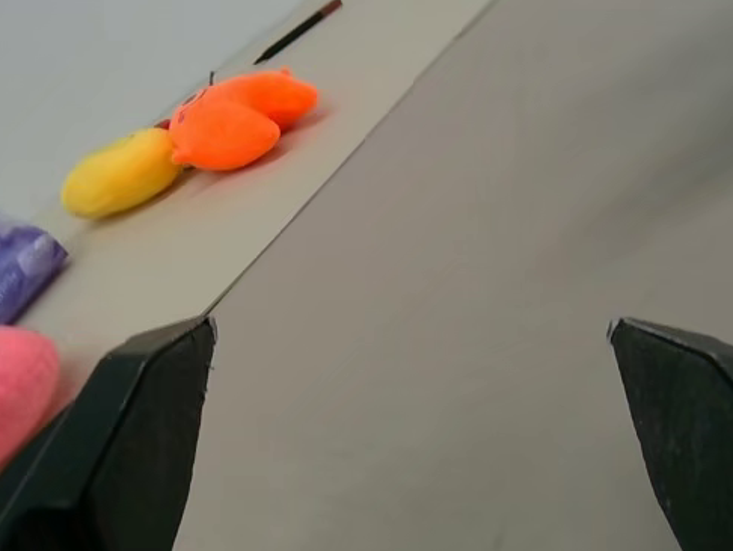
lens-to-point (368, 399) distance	18 cm
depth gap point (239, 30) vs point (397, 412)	57 cm
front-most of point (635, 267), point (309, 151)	Point (635, 267)
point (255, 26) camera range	75 cm
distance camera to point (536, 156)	24 cm
